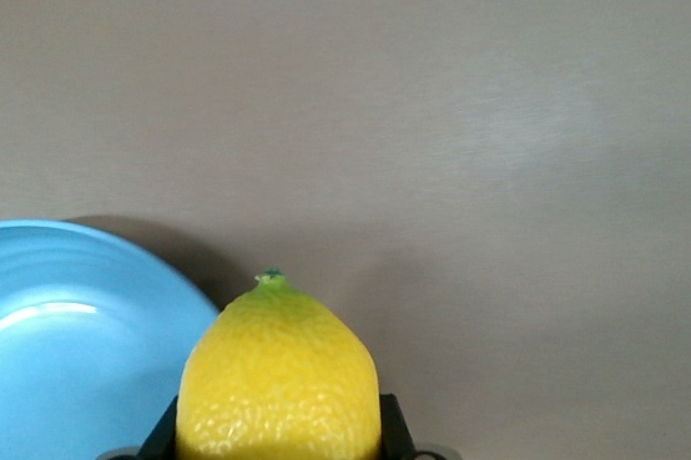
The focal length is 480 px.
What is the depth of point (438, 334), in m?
0.209
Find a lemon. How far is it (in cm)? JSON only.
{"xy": [280, 415], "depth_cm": 11.1}
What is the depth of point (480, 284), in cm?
20.7
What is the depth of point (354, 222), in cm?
20.9
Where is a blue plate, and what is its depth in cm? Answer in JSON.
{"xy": [57, 332], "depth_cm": 21.5}
